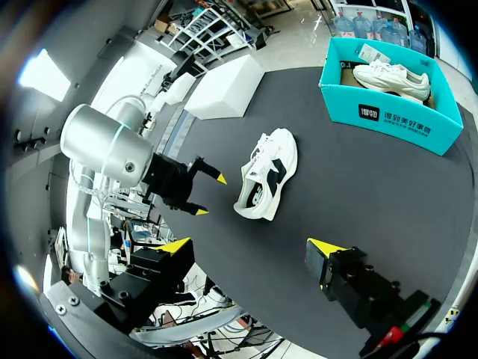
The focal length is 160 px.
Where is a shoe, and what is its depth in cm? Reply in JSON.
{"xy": [268, 176], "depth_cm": 40.2}
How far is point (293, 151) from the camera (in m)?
0.440
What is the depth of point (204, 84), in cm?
72.5
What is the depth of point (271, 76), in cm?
63.2
